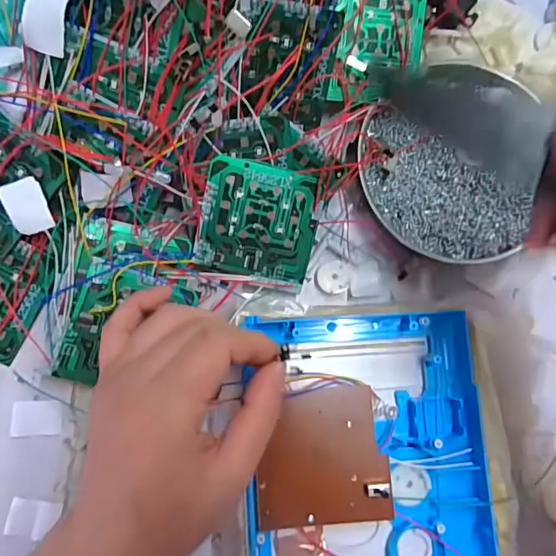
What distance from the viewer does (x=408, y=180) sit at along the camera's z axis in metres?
0.33

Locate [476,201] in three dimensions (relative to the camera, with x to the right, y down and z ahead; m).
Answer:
(0.137, -0.053, 0.324)

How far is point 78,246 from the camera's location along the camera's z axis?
0.27 metres

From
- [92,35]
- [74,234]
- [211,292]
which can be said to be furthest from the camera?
[211,292]

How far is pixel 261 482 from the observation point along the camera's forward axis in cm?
25.8

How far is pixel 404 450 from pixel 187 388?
0.15 meters

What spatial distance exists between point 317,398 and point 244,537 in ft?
0.27

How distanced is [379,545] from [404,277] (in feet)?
0.53

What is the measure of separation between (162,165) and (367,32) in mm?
155

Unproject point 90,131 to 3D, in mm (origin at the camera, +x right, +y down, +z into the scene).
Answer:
(-104, -82, 262)

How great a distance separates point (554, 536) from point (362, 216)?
0.781 ft

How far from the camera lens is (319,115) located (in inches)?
12.18

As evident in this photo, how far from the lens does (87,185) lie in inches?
10.78

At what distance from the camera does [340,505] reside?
0.26 m

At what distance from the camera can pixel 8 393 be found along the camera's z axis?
0.28 metres

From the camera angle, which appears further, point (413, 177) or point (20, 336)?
point (413, 177)

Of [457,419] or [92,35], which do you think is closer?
[92,35]

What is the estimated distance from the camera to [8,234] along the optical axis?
27.6cm

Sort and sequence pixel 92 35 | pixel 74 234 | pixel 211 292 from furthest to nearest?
pixel 211 292 → pixel 74 234 → pixel 92 35

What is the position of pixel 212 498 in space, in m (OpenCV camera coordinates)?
(-0.028, 0.094, 0.200)

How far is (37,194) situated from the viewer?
262 mm

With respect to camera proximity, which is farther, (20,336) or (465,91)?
(465,91)

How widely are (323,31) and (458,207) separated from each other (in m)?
0.14
